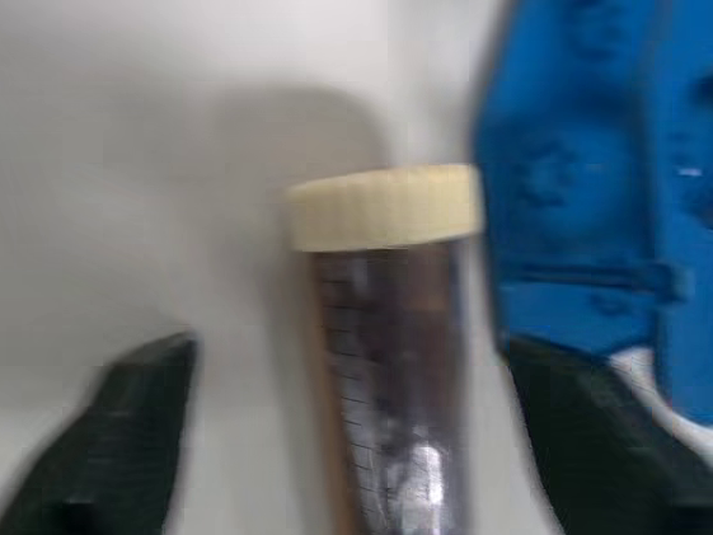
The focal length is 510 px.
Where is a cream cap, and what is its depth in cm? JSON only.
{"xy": [385, 207], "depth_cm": 8.5}
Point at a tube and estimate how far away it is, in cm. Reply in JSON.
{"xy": [395, 418], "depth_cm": 9.5}
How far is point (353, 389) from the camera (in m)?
0.096
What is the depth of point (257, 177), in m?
0.101
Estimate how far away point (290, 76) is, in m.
0.100
